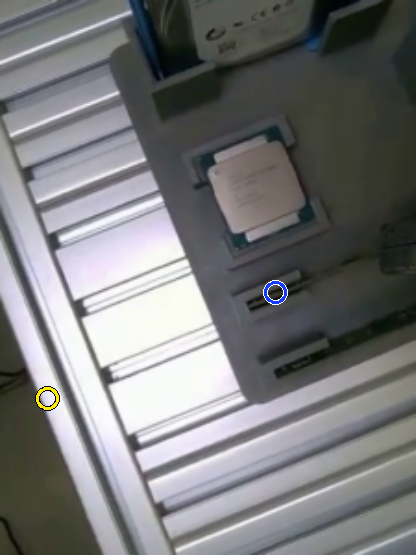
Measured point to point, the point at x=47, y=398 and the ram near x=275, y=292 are fourteen centimetres apart.
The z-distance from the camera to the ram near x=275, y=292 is twenty-five centimetres.
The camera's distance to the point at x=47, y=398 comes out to twenty-nine centimetres.
